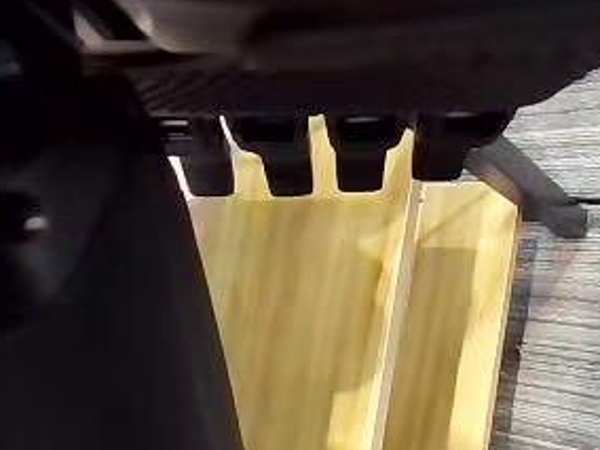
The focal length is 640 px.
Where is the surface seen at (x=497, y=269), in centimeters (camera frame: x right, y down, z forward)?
(15.9, 3.7, 51.1)

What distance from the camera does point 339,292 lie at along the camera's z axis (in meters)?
0.37

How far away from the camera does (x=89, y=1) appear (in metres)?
0.06

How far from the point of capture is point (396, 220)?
36.6cm

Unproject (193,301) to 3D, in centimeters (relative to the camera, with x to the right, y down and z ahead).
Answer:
(-1.1, 0.8, 6.6)

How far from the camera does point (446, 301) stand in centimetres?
51.5

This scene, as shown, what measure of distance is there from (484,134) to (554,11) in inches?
1.78

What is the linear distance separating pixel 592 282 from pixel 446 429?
188mm

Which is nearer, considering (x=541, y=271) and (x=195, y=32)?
(x=195, y=32)

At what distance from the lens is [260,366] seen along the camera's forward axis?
0.38 m

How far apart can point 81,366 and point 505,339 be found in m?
0.58

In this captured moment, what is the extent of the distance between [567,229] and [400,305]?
270 millimetres

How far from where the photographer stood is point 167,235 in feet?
0.21

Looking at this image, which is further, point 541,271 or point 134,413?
point 541,271

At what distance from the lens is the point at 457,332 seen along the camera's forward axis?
50.9 cm

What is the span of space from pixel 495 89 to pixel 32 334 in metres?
0.05

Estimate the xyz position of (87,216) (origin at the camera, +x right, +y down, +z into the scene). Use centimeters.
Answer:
(-1.8, -0.1, 5.4)

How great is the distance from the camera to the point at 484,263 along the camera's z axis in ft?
1.68

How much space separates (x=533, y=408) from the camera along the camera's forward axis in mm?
560

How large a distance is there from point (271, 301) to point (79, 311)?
0.34m
